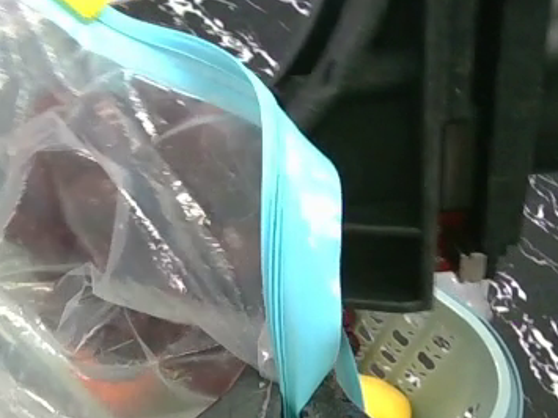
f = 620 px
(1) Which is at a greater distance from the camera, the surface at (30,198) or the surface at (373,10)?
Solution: the surface at (30,198)
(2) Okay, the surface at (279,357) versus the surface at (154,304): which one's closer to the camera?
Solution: the surface at (279,357)
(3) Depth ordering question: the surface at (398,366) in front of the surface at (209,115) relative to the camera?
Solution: no
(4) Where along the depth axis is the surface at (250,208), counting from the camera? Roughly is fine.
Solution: about 16 cm
